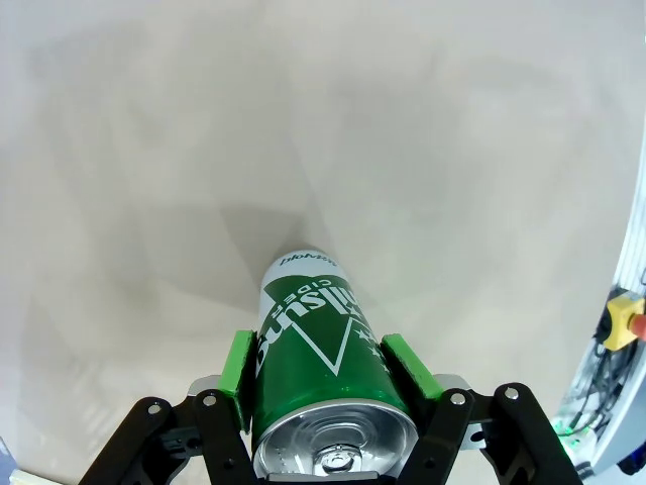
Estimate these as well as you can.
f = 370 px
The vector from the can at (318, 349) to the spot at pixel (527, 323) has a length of 230 millimeters.
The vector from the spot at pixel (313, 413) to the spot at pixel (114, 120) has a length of 176 millimeters.
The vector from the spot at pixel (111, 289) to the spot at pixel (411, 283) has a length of 190 millimeters.
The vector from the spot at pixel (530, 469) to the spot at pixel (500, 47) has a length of 224 millimeters.
